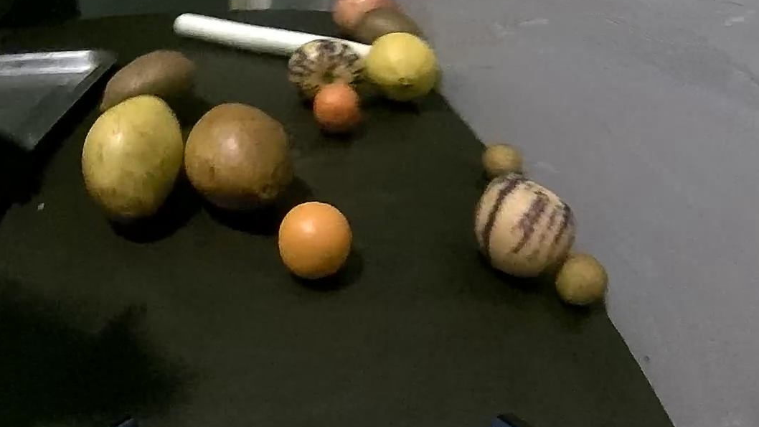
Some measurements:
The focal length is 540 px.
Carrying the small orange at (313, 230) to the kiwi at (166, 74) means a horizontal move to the left in the frame.
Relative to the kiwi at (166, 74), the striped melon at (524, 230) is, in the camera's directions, 19.1 cm right, 11.1 cm down and 8.6 cm back.
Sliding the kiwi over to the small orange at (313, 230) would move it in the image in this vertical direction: down.
